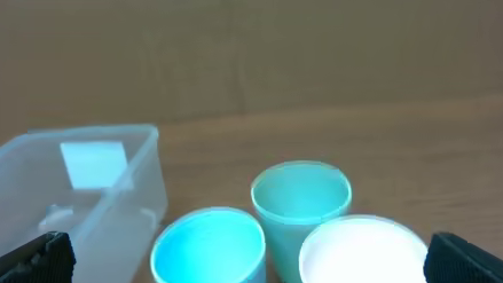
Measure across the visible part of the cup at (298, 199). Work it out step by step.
Real size ~ 8.4 cm
Edge pixels: (269, 251), (319, 162)
Size in the image = sqrt((319 - 269)**2 + (251 - 162)**2) = 102 px
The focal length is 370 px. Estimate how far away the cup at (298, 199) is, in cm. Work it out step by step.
Depth = focal length * real size / size in the image = 370 * 8.4 / 102 = 30.5 cm
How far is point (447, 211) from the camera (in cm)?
36.2
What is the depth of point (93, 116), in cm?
68.0
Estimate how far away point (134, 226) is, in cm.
33.8
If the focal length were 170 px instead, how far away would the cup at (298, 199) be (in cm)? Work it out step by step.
Depth = focal length * real size / size in the image = 170 * 8.4 / 102 = 14.0 cm
